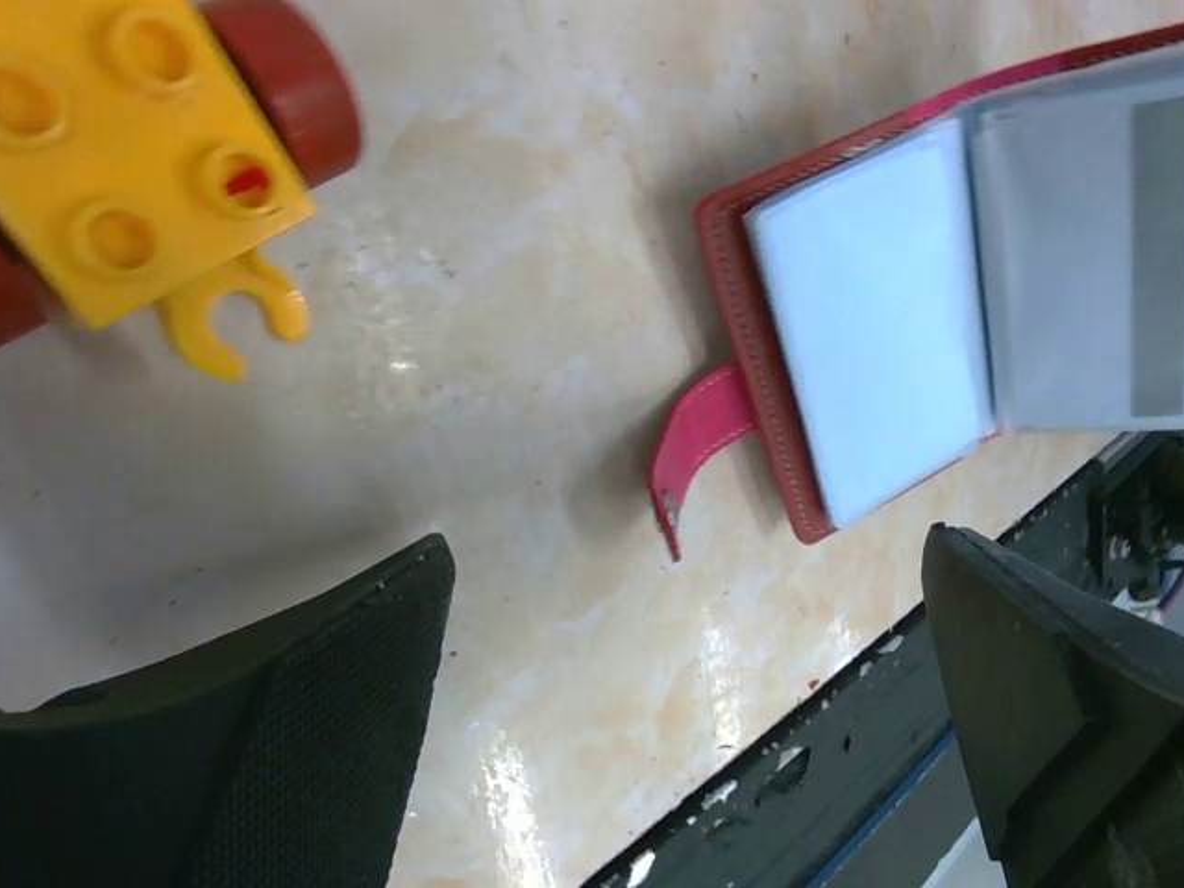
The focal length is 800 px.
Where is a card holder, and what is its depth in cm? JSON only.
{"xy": [994, 269], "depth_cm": 21.3}
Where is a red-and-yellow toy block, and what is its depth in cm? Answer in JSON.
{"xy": [78, 102], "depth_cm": 9.0}
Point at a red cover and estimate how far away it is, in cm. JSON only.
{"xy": [722, 232], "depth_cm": 18.5}
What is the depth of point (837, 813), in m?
0.282
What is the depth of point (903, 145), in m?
0.189
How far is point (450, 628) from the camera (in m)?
0.167
